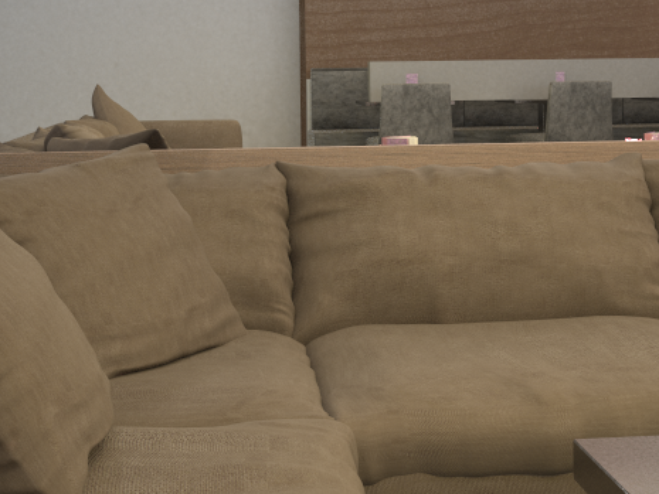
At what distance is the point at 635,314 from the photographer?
7.38 ft

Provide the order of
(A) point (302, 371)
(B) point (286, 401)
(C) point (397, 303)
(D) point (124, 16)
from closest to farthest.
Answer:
1. (B) point (286, 401)
2. (A) point (302, 371)
3. (C) point (397, 303)
4. (D) point (124, 16)

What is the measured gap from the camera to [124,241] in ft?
6.36

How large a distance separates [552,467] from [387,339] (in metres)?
0.42

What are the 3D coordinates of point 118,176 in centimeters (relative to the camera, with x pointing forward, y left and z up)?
(205, 34, 12)

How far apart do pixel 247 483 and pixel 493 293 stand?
0.89 m

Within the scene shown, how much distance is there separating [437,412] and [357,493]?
0.32m

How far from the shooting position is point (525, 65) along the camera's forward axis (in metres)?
2.53

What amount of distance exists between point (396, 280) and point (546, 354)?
320mm

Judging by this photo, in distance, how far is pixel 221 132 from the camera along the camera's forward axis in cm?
249

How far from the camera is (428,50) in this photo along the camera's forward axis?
2.51m

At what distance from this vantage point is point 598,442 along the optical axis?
4.85ft

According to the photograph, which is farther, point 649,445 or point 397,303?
point 397,303

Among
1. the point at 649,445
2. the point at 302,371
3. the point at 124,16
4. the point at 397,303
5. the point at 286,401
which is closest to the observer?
the point at 649,445

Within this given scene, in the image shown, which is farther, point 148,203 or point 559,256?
point 559,256

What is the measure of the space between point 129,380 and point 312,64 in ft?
2.91

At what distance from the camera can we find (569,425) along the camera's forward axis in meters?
1.75

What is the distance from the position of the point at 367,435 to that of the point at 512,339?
18.1 inches

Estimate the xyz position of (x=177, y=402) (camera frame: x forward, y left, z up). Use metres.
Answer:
(1.76, 0.21, -0.21)

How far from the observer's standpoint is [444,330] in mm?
2155

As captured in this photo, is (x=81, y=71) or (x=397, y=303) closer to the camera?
(x=397, y=303)

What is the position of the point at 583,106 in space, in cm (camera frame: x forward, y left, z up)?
(255, -52, 29)

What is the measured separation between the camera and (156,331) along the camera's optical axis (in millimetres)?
1909
